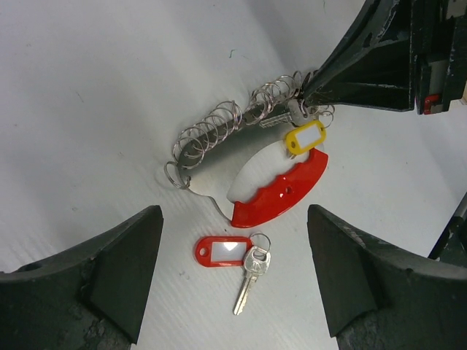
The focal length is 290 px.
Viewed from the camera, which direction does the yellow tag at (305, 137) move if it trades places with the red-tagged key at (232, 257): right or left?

left

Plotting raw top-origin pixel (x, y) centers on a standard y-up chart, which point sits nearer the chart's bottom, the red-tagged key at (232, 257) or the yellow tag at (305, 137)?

the yellow tag

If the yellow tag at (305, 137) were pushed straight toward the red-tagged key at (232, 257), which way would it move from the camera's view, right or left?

left

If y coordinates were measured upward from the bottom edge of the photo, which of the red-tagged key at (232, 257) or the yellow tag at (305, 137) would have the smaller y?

the red-tagged key

